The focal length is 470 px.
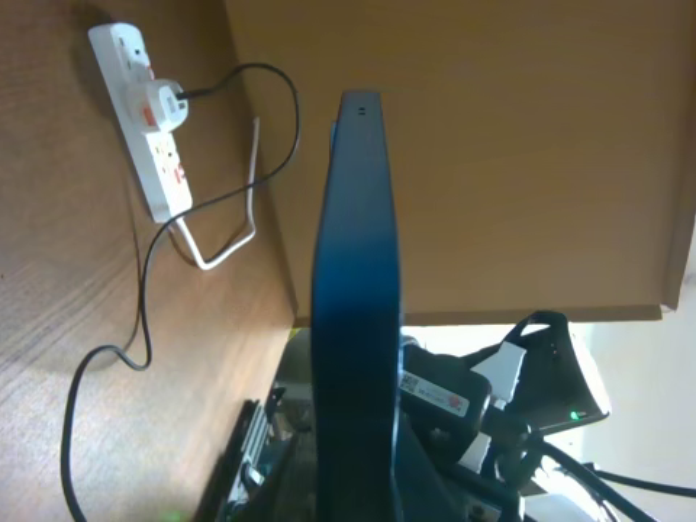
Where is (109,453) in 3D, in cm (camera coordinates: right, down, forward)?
(-22.0, 17.8, 44.1)

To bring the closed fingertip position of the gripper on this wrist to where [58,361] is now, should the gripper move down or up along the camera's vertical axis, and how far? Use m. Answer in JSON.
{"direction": "down", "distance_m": 0.049}

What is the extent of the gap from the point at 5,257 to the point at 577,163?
32.96 inches

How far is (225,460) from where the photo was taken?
2.180 feet

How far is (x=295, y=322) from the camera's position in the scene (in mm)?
1051

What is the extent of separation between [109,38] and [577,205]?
785 millimetres

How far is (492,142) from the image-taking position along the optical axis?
0.84 metres

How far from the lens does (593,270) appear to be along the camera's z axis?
93.1 centimetres

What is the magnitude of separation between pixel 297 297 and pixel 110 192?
2.070ft

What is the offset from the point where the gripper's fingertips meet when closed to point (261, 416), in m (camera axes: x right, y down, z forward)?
(-0.142, 0.218, 0.670)

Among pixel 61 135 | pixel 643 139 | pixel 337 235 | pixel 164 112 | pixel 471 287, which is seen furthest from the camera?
pixel 471 287

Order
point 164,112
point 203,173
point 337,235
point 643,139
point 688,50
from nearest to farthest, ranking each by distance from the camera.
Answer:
point 337,235
point 164,112
point 203,173
point 688,50
point 643,139

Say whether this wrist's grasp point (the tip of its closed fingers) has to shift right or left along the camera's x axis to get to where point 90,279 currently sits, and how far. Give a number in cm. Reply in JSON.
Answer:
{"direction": "left", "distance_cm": 23.7}

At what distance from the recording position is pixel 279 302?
0.96m

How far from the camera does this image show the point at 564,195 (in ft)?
2.83

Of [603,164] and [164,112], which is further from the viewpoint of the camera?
[603,164]

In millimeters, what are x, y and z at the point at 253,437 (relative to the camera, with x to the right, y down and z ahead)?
(-143, 267, 717)

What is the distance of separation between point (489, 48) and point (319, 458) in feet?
2.74

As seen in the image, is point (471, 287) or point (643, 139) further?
point (471, 287)

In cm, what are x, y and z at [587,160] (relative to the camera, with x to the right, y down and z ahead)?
(43.0, -18.0, 82.4)

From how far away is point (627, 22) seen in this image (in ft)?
2.35

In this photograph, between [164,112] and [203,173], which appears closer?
[164,112]

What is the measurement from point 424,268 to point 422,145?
262mm

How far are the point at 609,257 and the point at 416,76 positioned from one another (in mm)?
519

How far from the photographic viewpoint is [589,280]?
37.18 inches

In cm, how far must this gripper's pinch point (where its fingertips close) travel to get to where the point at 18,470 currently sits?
36.9

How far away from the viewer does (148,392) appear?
50.9cm
